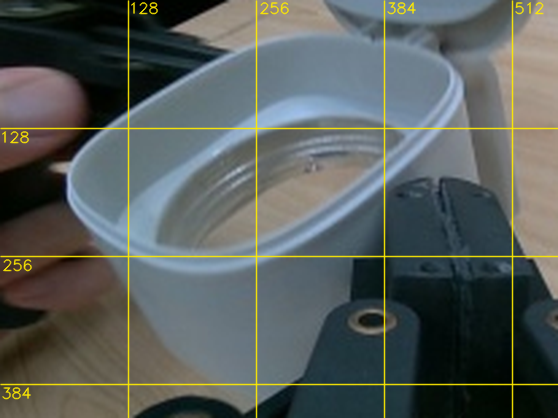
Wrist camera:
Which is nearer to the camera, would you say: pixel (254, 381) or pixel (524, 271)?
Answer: pixel (524, 271)
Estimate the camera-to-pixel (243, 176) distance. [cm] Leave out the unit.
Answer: 19.3
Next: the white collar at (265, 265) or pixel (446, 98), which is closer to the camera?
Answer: white collar at (265, 265)
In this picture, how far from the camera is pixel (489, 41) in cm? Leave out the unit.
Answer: 15.8
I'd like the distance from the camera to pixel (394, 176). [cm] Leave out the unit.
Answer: 10.9
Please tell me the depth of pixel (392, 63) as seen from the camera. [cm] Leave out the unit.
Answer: 16.9
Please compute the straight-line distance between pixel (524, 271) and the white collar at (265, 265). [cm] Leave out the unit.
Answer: 4.1
